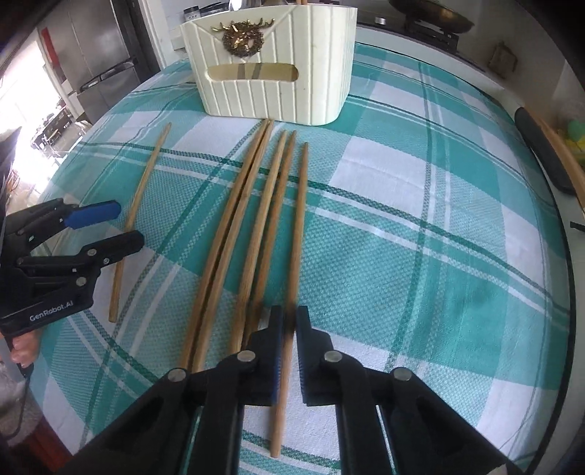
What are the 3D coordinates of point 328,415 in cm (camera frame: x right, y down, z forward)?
(2.3, 9.2, 10.0)

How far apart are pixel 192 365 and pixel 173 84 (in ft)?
1.476

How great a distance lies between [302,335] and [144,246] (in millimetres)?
137

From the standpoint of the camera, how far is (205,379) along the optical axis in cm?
6.7

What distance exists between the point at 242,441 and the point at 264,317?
0.080 metres

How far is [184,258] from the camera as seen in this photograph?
0.472ft

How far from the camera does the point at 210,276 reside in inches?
5.33

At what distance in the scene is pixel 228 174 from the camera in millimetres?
173

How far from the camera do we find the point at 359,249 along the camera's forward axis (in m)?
0.140

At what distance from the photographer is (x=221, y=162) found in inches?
7.07

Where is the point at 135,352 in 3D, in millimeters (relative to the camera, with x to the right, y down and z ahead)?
(-104, 69, 116)

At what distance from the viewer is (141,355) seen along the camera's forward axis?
116 millimetres

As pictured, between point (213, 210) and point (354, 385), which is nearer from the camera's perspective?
point (354, 385)

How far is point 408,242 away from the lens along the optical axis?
14.1 centimetres

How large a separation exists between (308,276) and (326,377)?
7.2cm

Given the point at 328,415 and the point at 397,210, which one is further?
the point at 397,210

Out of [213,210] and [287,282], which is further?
[213,210]
